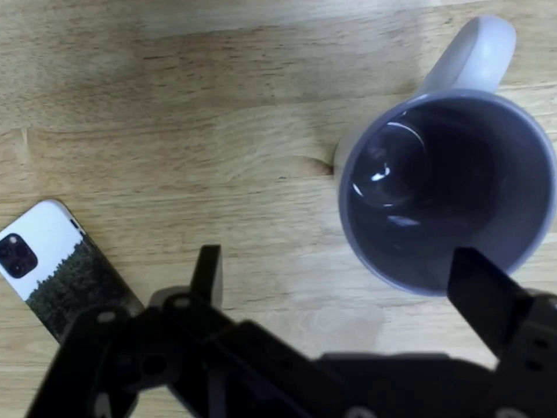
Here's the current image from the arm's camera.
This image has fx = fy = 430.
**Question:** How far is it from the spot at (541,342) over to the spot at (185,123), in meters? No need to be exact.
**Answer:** roughly 0.25 meters

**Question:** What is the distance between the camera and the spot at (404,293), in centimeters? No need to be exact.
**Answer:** Roughly 32 centimeters.

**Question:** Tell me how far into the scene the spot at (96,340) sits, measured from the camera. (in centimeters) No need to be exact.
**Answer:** 10 centimeters, roughly.

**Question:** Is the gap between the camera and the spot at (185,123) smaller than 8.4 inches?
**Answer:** No

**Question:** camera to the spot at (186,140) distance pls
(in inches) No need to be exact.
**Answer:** Around 12 inches.

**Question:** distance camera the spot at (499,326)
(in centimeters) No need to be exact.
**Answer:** The camera is 13 centimeters from the spot at (499,326).

